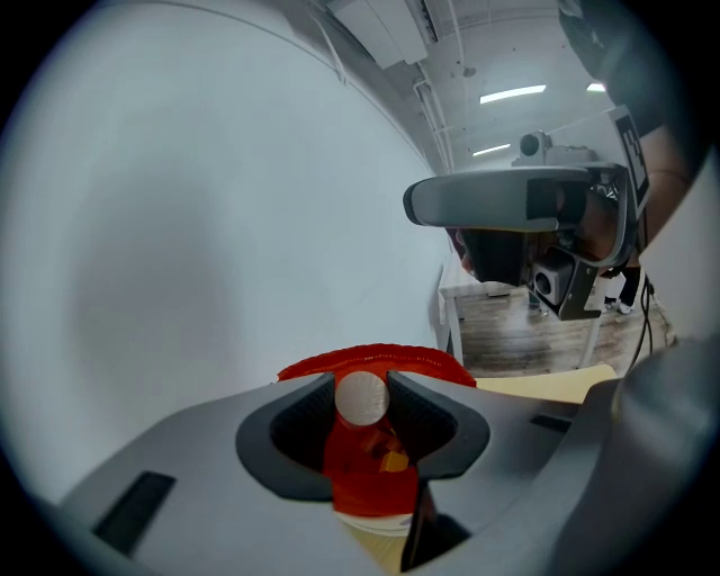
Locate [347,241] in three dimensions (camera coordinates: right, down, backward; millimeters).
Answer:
(-28, -130, -461)

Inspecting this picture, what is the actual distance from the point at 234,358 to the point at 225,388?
0.156 ft

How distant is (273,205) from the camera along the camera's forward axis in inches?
11.40

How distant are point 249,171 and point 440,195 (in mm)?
346

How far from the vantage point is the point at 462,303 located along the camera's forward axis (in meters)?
2.19

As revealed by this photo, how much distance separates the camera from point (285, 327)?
28.5cm

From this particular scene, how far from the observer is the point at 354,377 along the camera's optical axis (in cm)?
10.3

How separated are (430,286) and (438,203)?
3.926 ft

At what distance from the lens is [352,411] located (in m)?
0.09

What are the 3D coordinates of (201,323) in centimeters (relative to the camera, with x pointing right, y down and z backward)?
(-21.0, 4.8, -18.0)

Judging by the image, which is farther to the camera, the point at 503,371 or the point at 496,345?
the point at 496,345

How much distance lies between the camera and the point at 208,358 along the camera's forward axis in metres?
0.18

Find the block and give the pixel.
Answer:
(363, 399)

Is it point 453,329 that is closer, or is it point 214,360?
point 214,360

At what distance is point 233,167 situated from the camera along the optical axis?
222 mm

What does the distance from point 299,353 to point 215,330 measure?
154 millimetres

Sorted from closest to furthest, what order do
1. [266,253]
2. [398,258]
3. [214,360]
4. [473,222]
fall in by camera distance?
[473,222], [214,360], [266,253], [398,258]

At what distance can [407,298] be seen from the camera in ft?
2.54
